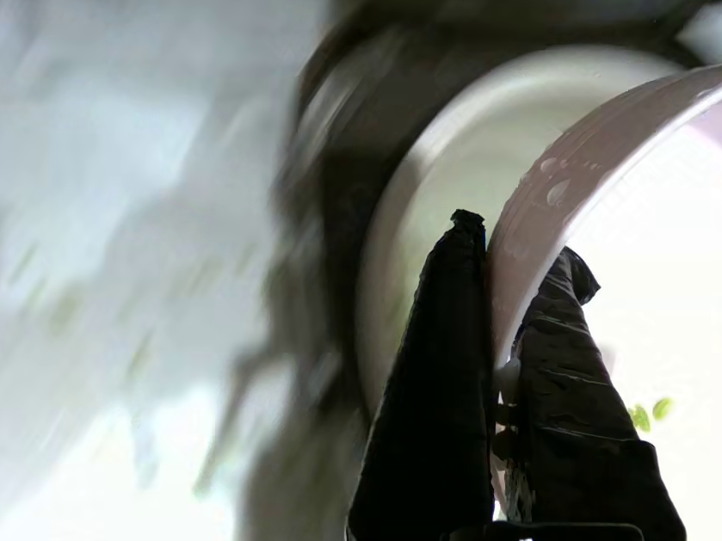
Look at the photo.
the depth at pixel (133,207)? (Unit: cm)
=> 39.2
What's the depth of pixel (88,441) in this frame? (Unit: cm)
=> 34.9
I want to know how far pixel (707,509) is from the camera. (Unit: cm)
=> 15.8
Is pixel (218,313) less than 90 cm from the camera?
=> Yes
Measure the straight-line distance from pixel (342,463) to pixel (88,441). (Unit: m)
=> 0.152
